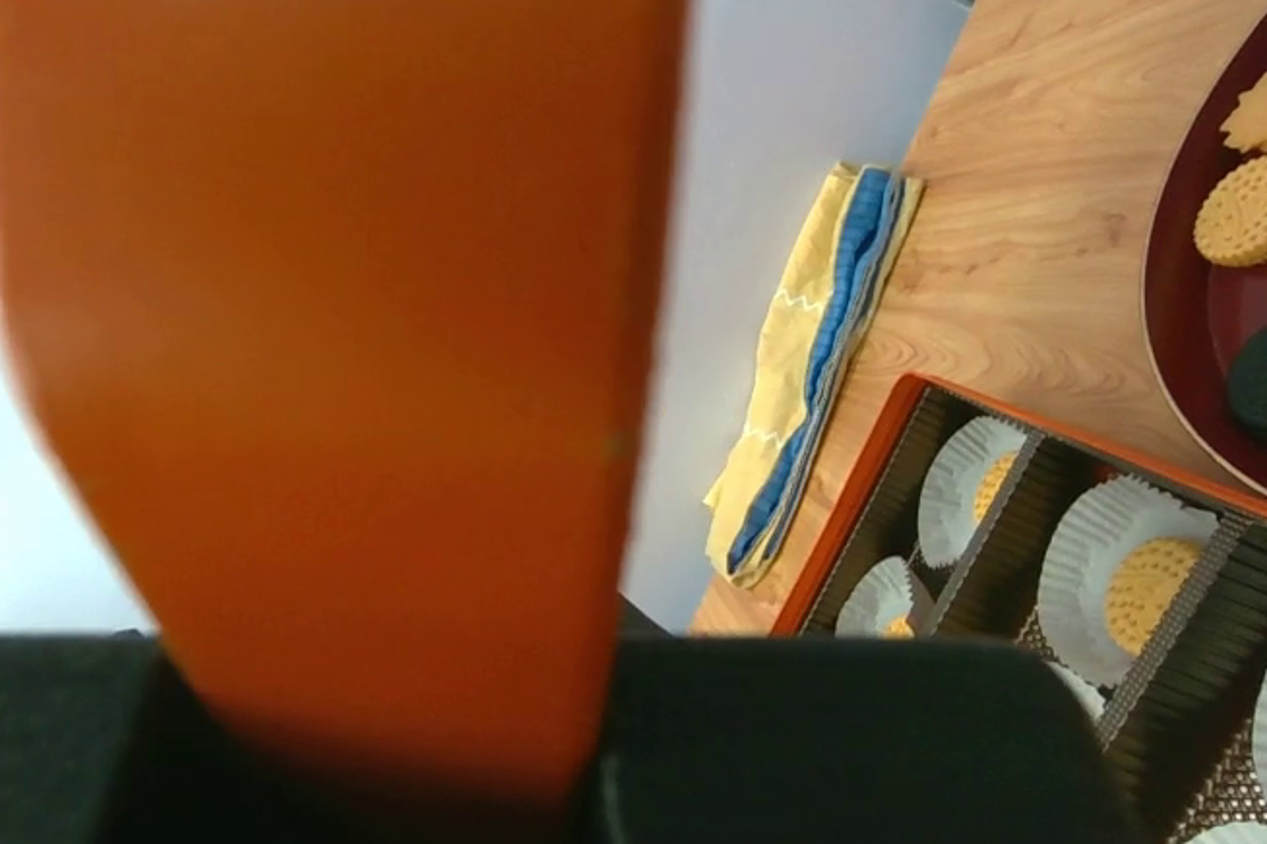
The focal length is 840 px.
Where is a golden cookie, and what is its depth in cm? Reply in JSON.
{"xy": [1143, 587], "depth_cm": 32.2}
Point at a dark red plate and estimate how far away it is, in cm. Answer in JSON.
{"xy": [1205, 304], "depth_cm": 35.8}
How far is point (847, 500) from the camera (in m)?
0.492
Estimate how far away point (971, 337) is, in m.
0.524
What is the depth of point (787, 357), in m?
0.732
